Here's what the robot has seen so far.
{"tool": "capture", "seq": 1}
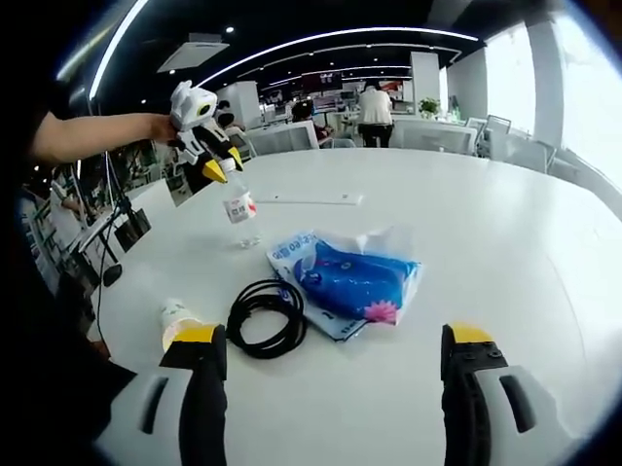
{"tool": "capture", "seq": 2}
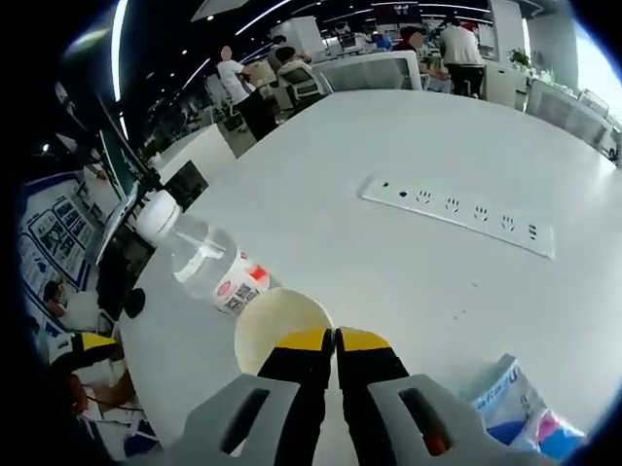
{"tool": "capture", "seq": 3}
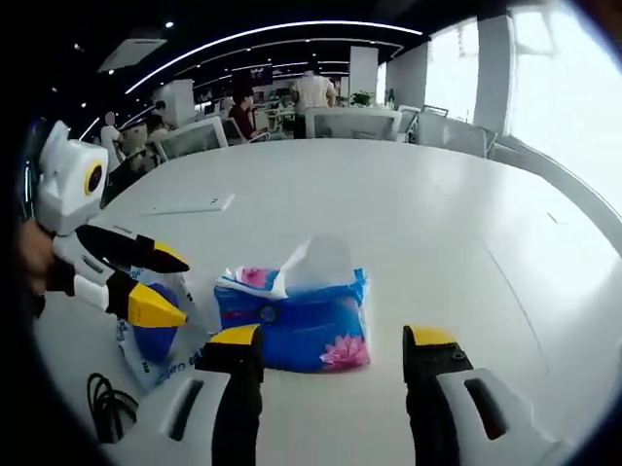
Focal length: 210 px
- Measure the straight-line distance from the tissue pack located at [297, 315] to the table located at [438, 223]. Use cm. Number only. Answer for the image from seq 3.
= 30.2
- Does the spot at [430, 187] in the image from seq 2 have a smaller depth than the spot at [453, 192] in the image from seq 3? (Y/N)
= Y.
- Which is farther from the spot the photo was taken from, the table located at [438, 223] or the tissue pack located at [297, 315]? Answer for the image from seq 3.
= table
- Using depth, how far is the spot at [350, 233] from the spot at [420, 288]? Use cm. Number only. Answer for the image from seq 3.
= 13.4
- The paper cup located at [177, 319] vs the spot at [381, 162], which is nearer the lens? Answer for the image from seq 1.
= paper cup located at [177, 319]
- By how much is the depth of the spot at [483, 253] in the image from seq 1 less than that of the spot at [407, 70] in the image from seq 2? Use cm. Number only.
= 29.1
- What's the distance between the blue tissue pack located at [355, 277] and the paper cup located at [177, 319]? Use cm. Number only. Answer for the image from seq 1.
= 23.6
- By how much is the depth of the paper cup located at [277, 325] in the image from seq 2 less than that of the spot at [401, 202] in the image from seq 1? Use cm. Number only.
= 32.8
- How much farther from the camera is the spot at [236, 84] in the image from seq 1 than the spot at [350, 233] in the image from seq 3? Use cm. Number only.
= 337.0
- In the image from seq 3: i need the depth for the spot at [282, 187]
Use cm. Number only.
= 45.2
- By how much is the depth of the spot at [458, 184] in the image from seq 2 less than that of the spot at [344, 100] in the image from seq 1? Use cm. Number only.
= 350.7
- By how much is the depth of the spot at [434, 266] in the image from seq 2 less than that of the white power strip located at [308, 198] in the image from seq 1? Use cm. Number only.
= 35.9
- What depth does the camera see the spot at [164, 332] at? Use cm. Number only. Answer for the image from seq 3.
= 16.7
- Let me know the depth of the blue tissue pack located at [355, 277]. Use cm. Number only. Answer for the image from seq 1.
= 23.8
